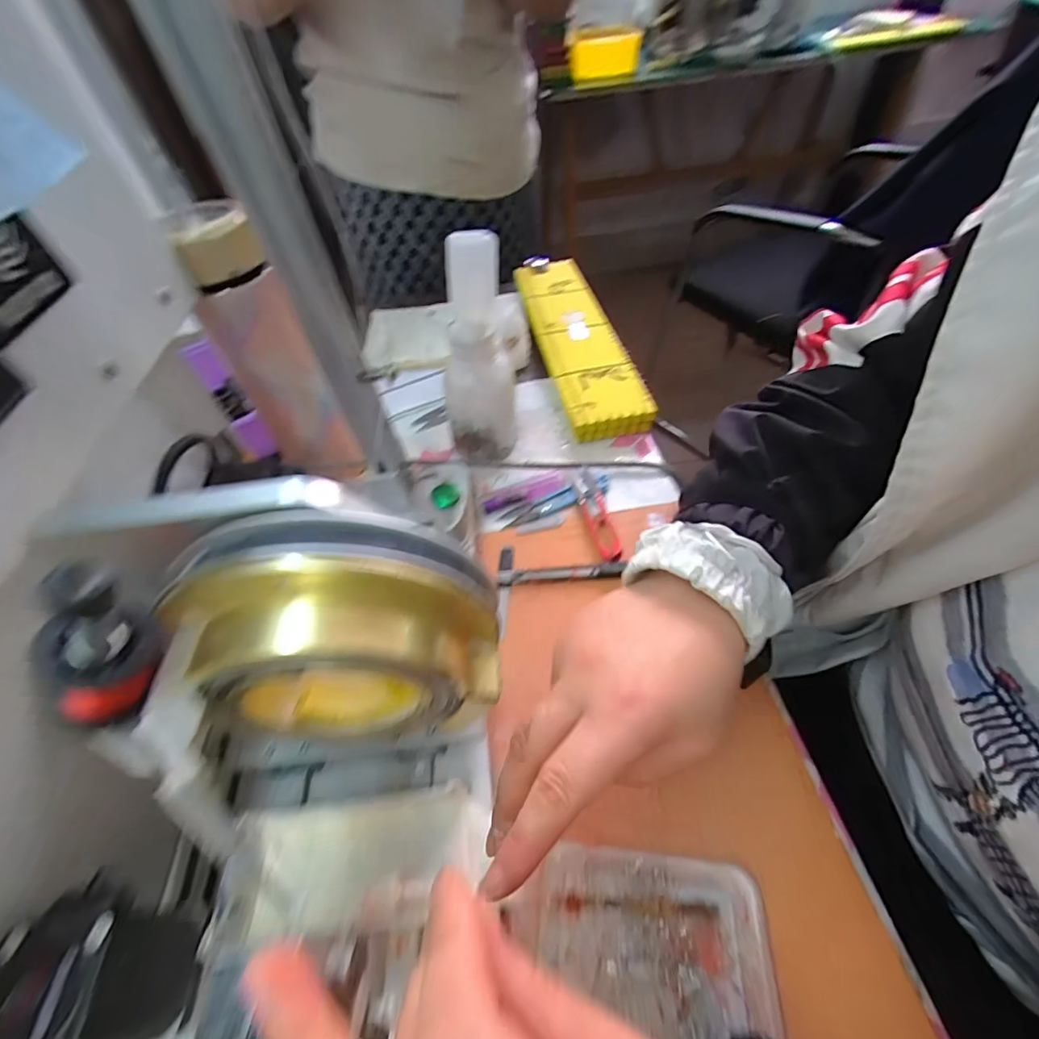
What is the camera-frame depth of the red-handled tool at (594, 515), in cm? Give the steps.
Edges: (580, 470), (611, 561)
Real size across the view ≈ 8.2 cm
Size in pixels = √((611 - 580)² + (561 - 470)²) = 96 px
Focal length ≈ 460 px
Depth = focal length × real size / size in pixels = 460 × 8.2 / 96 = 39.3 cm
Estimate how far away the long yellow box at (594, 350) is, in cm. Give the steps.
Edges: (545, 260), (621, 436)
Real size across the view ≈ 22.6 cm
Size in pixels = √((621 - 545)² + (436 - 260)²) = 192 px
Depth = focal length × real size / size in pixels = 460 × 22.6 / 192 = 54.1 cm
